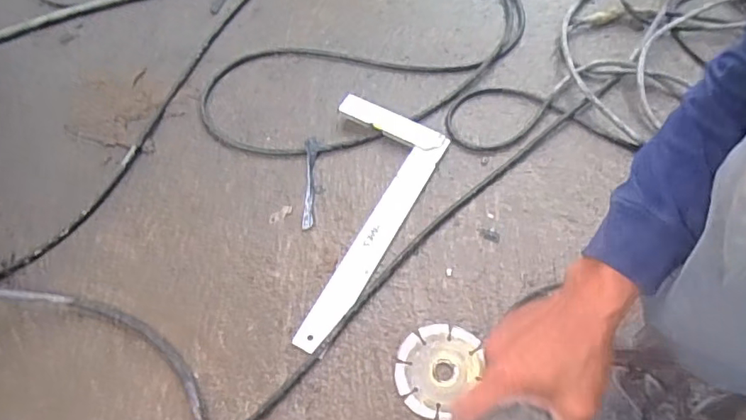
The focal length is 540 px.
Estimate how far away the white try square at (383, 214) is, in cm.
70.6
